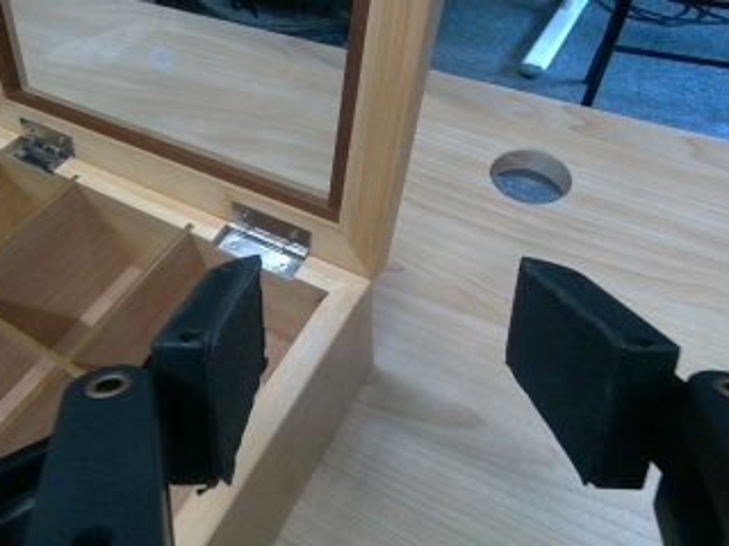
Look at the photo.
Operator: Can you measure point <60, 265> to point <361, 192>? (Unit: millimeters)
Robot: 157
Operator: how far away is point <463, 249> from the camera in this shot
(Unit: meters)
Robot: 0.285
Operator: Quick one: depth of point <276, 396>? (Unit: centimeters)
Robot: 15.7
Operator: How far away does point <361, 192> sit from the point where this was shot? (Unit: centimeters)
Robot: 17.2
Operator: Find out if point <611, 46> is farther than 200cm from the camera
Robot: no
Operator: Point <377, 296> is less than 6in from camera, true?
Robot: no
